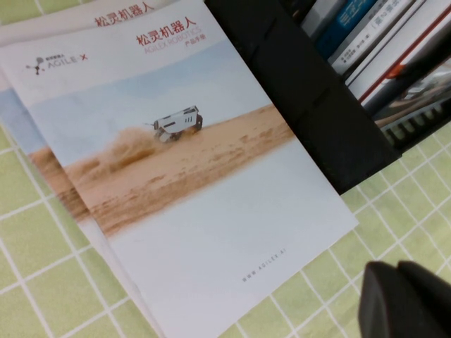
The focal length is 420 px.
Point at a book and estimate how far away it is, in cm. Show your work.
Position in the image: (208, 201)
Endpoints: (106, 27), (269, 293)
Span in pixels = sqrt((269 - 106)^2 + (293 - 27)^2) = 312 px
Real span: about 28.7 cm
Distance = focal length * real span / span in pixels = 420 * 28.7 / 312 = 38.6 cm
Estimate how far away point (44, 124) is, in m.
0.347
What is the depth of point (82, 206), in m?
0.333
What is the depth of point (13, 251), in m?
0.305
